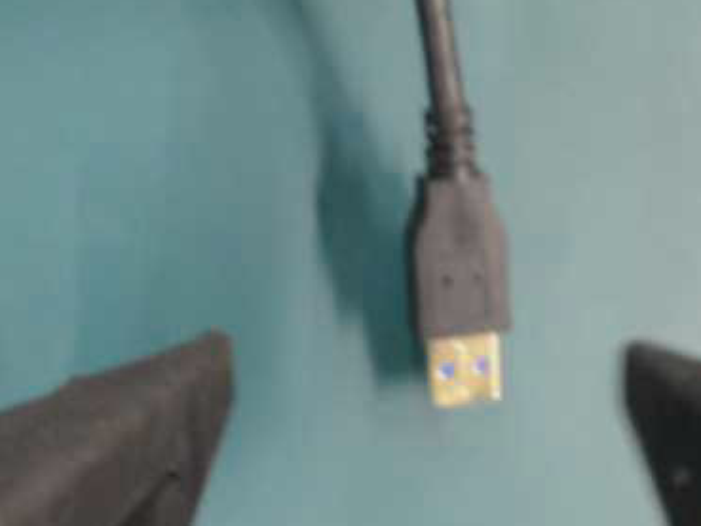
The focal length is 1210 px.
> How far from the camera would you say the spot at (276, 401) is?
212 millimeters
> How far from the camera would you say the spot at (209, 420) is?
154 millimeters
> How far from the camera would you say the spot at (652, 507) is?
228 millimeters
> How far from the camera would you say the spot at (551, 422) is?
223 millimeters
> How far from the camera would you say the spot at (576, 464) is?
224 millimeters
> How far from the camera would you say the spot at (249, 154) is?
210 millimeters
